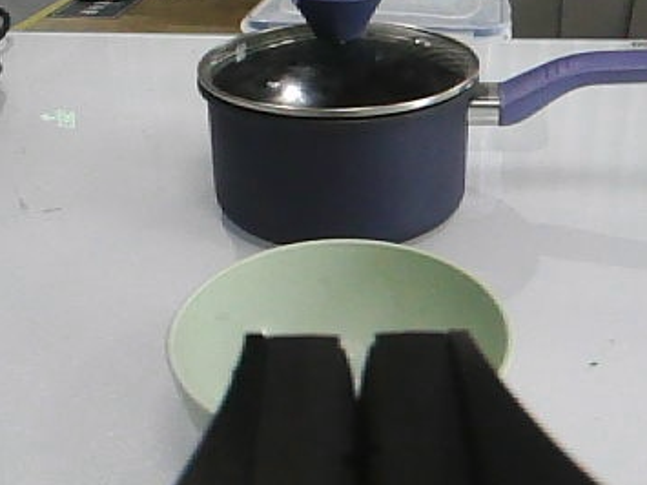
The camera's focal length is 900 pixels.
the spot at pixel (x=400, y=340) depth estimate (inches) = 4.6
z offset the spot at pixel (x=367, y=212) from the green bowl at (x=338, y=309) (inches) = 3.2
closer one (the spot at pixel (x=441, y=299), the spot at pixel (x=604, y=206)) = spot at pixel (x=441, y=299)
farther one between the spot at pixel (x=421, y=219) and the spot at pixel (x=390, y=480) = spot at pixel (x=421, y=219)
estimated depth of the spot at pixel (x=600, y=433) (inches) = 15.5
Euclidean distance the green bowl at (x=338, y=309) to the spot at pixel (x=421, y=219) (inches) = 4.9
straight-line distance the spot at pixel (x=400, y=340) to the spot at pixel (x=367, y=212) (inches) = 15.7
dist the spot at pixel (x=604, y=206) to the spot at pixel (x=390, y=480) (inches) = 20.2
